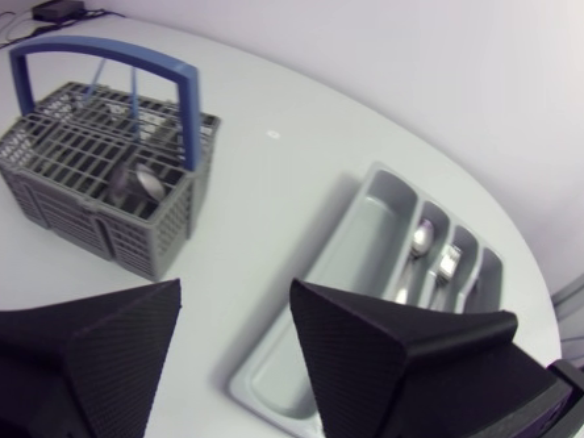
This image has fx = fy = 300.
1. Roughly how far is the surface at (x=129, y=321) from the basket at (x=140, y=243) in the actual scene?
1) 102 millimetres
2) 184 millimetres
2)
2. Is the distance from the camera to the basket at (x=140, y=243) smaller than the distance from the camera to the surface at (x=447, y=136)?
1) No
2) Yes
2)
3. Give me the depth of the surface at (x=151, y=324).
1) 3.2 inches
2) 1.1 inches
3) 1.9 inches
1)
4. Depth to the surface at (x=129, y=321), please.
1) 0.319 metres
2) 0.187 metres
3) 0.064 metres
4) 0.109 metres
3)
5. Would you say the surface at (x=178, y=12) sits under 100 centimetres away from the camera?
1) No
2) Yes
2)
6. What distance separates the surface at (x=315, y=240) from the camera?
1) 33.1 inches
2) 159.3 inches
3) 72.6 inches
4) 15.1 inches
4)
